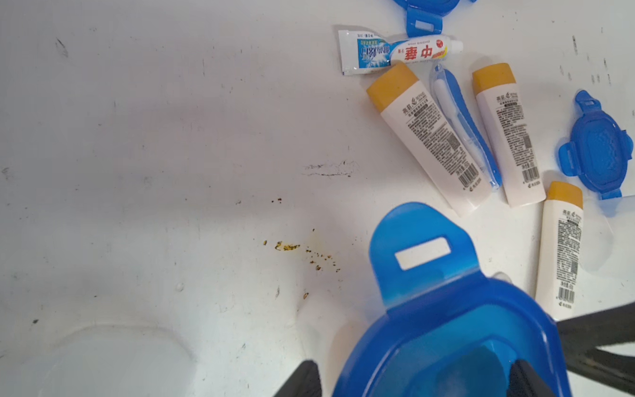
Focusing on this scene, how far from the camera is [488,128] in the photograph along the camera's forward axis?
25.1 cm

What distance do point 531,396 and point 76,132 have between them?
239 millimetres

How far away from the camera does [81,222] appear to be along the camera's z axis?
0.678 ft

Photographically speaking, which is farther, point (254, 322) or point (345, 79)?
point (345, 79)

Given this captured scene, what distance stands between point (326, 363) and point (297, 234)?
82mm

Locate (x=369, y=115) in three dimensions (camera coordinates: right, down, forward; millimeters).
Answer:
(43, -60, 243)

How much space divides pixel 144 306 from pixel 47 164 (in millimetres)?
85

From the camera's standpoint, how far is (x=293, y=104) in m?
0.233

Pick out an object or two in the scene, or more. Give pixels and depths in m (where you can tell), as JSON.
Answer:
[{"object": "blue lid", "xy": [434, 328]}, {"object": "white bottle", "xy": [559, 249], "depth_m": 0.240}, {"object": "desk", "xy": [113, 131], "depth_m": 0.214}]

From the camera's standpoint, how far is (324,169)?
0.762 ft

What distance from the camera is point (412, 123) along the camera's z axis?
226 millimetres

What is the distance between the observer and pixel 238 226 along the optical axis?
0.719ft

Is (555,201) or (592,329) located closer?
(592,329)

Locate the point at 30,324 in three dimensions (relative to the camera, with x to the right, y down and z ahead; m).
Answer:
(-0.134, 0.057, 0.199)

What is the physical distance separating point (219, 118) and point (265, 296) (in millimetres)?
110

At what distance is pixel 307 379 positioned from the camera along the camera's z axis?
8.6 cm

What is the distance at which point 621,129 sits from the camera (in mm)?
299

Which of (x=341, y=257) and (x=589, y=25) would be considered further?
(x=589, y=25)
